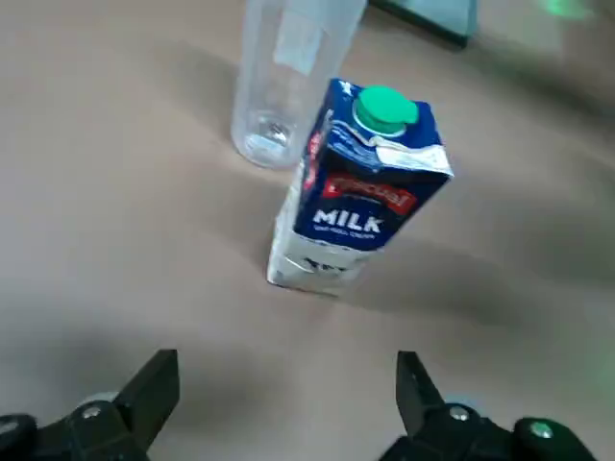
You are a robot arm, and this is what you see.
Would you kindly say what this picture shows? The picture shows a blue and white carton with a green cap standing beside a clear container on a pale surface, with two black gripper fingers at the bottom edge.
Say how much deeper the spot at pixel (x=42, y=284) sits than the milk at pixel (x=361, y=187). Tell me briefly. Estimated 0.094 meters.
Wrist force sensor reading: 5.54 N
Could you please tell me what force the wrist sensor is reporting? The wrist force sensor is reporting 5.54 N.
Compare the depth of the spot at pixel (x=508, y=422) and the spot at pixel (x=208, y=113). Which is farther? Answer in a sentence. It would be the spot at pixel (x=208, y=113).
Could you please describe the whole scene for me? A blue and white carton with a green cap stands on a smooth, beige surface, next to a clear, empty-looking container. Part of a dark-edged object is visible at the top, and a faint green glow appears in the upper right corner. Two black gripper fingers reach in from the bottom of the view.
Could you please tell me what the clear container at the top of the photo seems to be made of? It seems to be made of transparent plastic.
